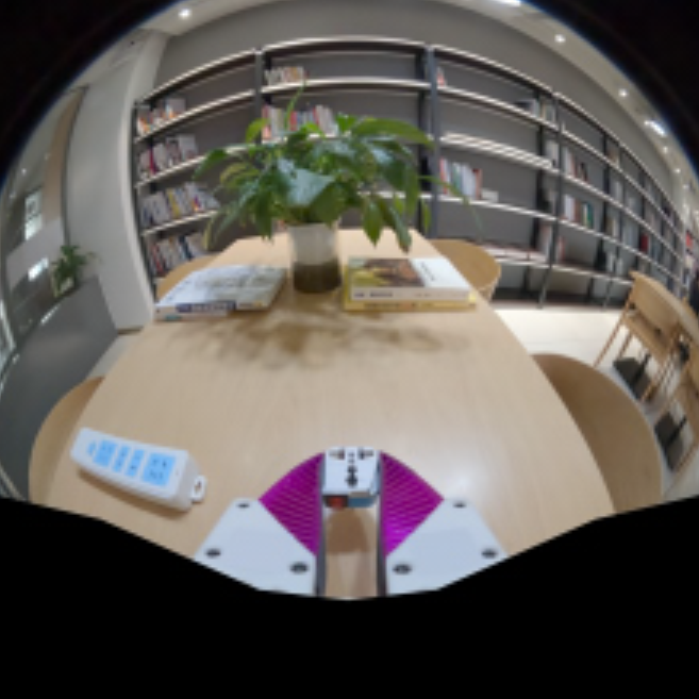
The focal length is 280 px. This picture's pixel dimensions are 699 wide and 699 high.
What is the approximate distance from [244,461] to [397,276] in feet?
1.267

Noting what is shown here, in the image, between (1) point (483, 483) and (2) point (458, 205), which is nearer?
(1) point (483, 483)

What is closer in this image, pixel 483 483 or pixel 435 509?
pixel 435 509

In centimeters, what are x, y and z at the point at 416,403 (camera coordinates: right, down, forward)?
(7.3, 5.9, 29.6)

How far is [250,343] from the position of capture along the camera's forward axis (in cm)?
39.8

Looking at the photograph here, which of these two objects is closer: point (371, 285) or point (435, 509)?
point (435, 509)

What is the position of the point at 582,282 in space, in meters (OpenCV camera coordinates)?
(2.516, -0.715, 2.126)

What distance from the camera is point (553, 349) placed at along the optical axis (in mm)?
1548

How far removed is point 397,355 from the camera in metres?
0.364

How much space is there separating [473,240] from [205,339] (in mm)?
2093

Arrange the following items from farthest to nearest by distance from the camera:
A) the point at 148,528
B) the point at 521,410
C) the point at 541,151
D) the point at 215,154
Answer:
the point at 541,151 → the point at 215,154 → the point at 521,410 → the point at 148,528

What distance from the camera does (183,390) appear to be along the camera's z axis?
31.9 cm

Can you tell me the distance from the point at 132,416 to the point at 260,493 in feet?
0.723

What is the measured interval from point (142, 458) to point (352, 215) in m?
1.988

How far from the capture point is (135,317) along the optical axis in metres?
1.899

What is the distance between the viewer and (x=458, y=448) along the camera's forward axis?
0.807ft

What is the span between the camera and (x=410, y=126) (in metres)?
0.324

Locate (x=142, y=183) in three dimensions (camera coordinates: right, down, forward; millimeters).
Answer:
(-1534, -1223, 1311)

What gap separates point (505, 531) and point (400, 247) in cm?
39.7

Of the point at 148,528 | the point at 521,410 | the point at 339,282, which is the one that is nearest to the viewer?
the point at 148,528

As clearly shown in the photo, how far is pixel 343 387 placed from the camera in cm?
32.1

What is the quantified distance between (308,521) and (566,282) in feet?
10.280

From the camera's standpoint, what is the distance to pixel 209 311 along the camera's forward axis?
0.458 metres
